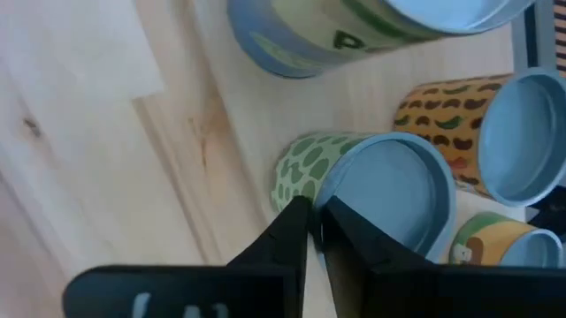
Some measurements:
> Let me check the distance from the spot at pixel column 401, row 218 to the green-spotted can @ column 389, row 199. (in millimetres)
My estimate is 11 mm.
> Depth reading at the spot at pixel column 514, row 134 in millimetres?
I'd say 141 mm.
> What's farther from the viewpoint: the green-spotted can @ column 389, row 199 or the spot at pixel column 519, row 223?
It's the spot at pixel column 519, row 223.
